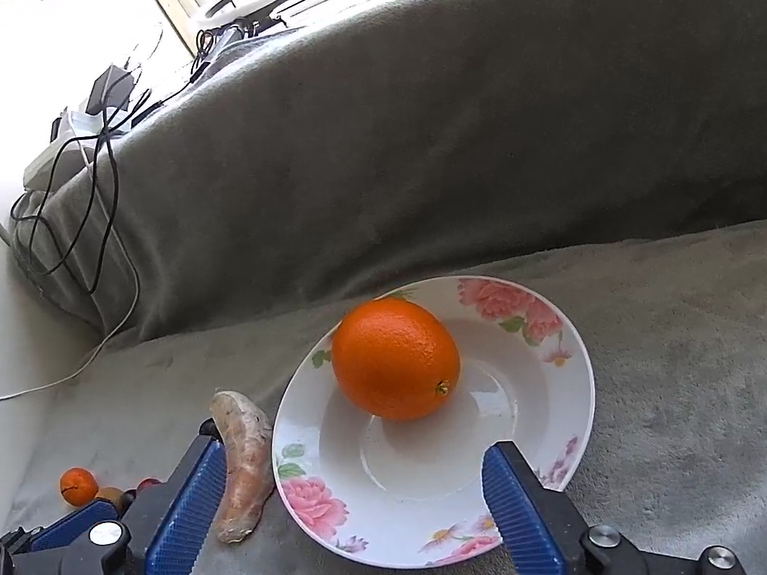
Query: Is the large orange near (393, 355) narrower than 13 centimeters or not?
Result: yep
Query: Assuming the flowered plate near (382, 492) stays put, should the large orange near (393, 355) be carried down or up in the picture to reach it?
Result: down
